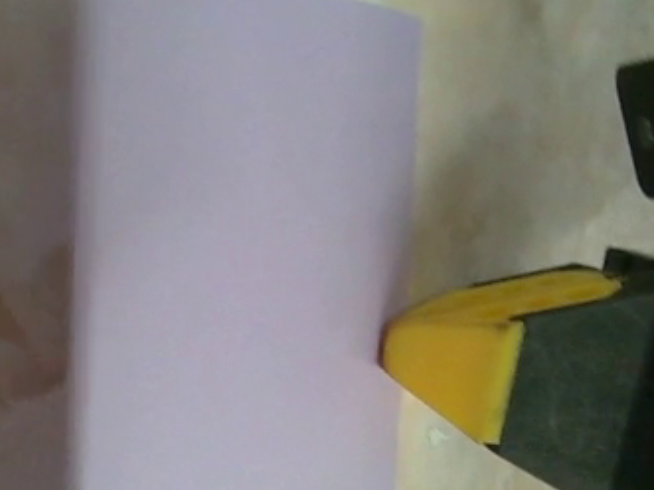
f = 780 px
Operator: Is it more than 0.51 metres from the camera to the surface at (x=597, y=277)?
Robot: No.
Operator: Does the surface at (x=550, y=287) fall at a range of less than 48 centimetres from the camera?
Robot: Yes.
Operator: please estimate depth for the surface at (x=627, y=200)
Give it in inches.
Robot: 16.2 inches.
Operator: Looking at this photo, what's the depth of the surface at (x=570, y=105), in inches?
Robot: 13.1 inches.
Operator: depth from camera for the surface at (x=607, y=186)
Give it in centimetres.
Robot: 38.4 centimetres.
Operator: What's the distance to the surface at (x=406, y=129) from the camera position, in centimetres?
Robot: 22.6 centimetres.
